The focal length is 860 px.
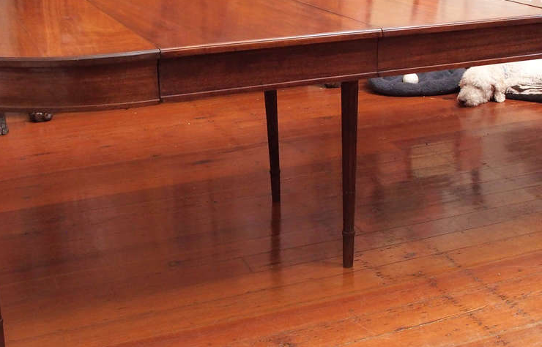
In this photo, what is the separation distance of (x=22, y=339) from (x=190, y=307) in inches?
16.2

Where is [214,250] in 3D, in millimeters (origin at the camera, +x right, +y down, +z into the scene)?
(-166, 224, 2558)

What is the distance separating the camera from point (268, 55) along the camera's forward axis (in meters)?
1.90

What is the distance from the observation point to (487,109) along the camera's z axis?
383 centimetres

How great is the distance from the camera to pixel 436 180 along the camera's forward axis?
3.02 metres

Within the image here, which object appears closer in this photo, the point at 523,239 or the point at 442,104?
the point at 523,239

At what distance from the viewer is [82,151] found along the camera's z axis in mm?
3399

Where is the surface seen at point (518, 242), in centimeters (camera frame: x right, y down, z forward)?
(73, 20, 253)

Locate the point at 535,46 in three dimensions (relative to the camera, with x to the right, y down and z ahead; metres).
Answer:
(0.67, -0.32, 2.15)

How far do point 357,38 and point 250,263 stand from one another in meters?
0.82

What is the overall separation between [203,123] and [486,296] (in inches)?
70.3

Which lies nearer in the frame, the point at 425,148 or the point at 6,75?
the point at 6,75

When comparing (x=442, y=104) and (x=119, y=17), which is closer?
(x=119, y=17)

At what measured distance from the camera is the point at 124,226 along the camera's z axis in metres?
2.73

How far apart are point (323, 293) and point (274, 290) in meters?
0.13

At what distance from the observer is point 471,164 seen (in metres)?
3.16

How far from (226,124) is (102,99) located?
190 centimetres

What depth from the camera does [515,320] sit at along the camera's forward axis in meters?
2.12

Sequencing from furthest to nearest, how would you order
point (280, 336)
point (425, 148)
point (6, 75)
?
point (425, 148) > point (280, 336) > point (6, 75)

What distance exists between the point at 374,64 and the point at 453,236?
0.80 metres

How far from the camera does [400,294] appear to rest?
2261mm

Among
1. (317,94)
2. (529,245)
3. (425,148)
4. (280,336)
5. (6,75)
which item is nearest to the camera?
(6,75)

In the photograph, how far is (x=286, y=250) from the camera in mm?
2543
